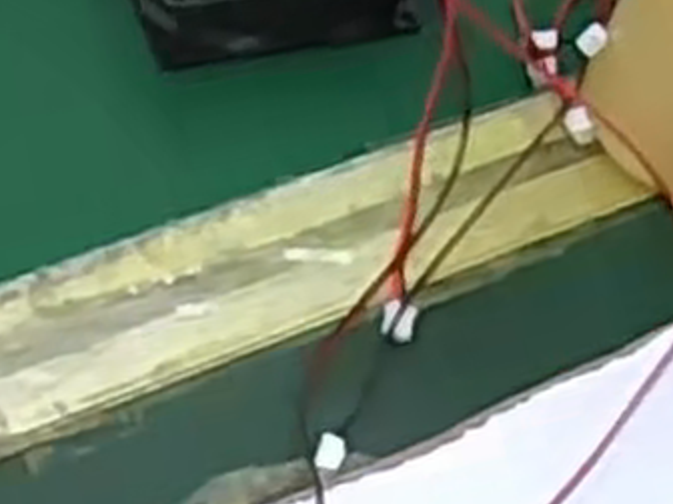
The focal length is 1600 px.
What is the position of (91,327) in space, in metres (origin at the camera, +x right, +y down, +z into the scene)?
(-0.059, 0.018, 0.381)

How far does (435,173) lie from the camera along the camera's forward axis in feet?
1.386

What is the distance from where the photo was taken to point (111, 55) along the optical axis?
50.4cm

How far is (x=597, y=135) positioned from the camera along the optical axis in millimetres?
437

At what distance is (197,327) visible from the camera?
0.387m

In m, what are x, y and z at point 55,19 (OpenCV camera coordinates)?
(-0.089, -0.074, 0.497)

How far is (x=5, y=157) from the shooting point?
494 mm

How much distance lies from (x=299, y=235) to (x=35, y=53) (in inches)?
5.30

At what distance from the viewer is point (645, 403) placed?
0.366m

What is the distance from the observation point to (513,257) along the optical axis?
41.1 centimetres

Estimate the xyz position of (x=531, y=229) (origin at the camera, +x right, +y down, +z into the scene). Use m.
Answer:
(0.050, -0.006, 0.422)

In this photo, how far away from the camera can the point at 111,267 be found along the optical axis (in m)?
0.393

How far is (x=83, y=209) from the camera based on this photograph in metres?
0.505
